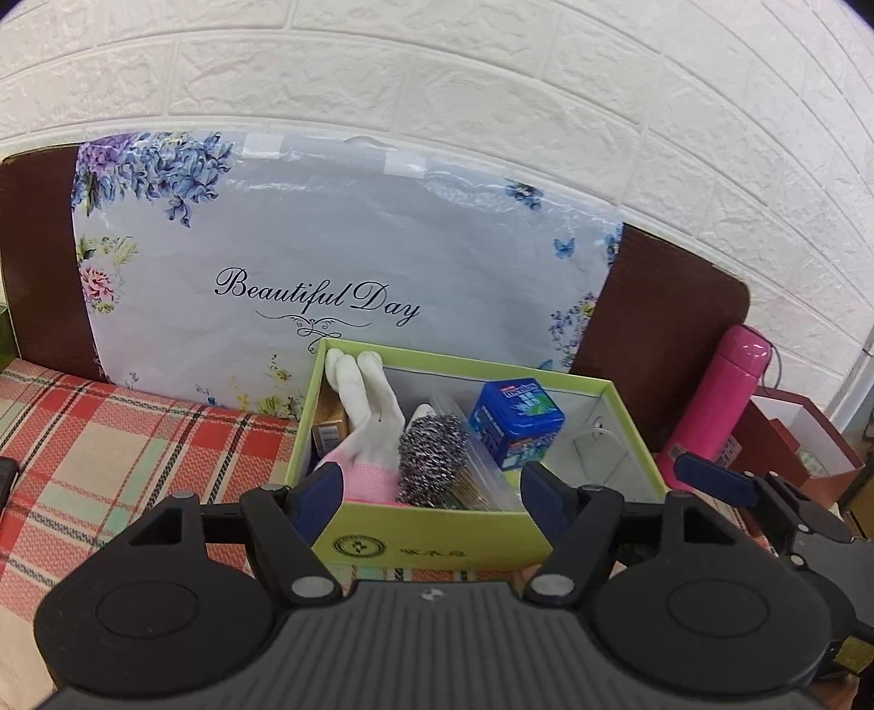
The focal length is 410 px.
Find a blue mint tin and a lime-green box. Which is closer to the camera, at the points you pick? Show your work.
Blue mint tin: at (517, 420), depth ≈ 29.3 cm
Lime-green box: at (599, 444), depth ≈ 37.6 cm
Comparison: 29.3 < 37.6
Closer: blue mint tin
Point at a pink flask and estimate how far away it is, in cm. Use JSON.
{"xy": [742, 358], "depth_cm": 33.3}
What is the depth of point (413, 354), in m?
0.348
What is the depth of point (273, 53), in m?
0.219
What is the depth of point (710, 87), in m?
0.237
